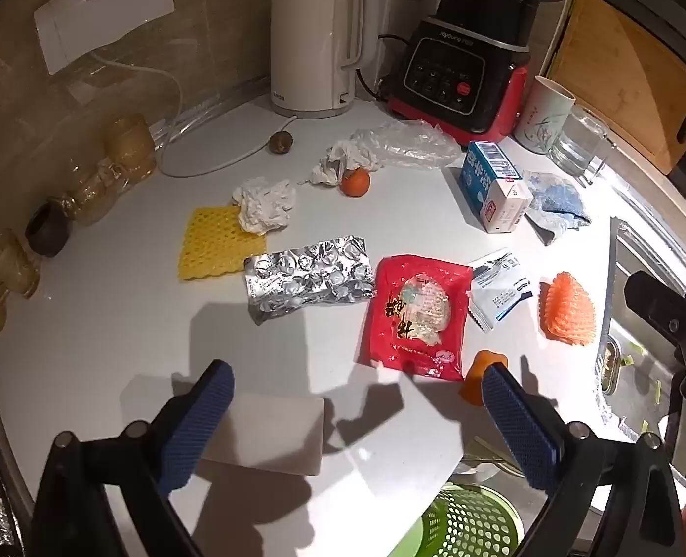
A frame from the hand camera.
[INFO] the red packet seen at (417, 318) z-depth: 27.1 centimetres
[INFO] d(the red packet seen at (417, 318), the foil blister sheet seen at (308, 284)): 10.6 centimetres
[INFO] 3D distance between the surface at (491, 323) and the white sachet seen at (498, 286): 4.0 centimetres
[INFO] direct distance the surface at (470, 197)–the surface at (531, 364): 22.5 centimetres
[INFO] farthest of the foil blister sheet seen at (308, 284) and the surface at (183, 451): the foil blister sheet seen at (308, 284)
[INFO] the white sachet seen at (498, 286) camera distance: 27.9 centimetres
